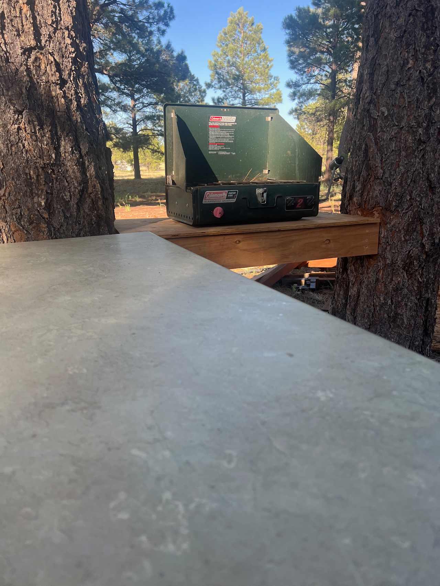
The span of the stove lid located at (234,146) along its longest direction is 0.6 meters.
